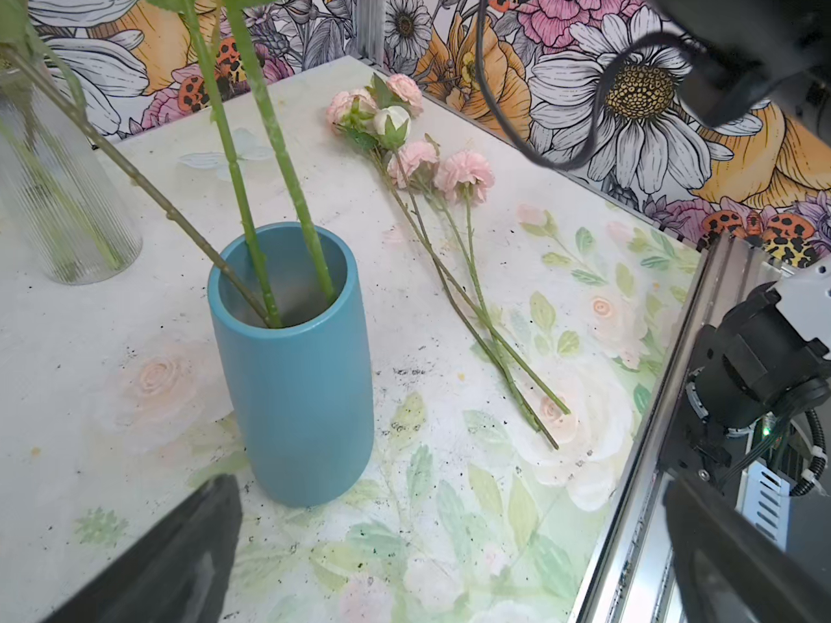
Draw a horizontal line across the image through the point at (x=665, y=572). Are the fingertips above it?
Yes.

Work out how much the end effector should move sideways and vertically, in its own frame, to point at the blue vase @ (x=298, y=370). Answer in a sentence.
It's 7.8 centimetres to the left and 5.8 centimetres down.

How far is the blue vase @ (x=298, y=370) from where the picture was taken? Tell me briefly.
Estimated at 21.7 centimetres.

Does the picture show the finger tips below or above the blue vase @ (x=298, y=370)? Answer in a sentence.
The finger tips appear below the blue vase @ (x=298, y=370) in the picture.

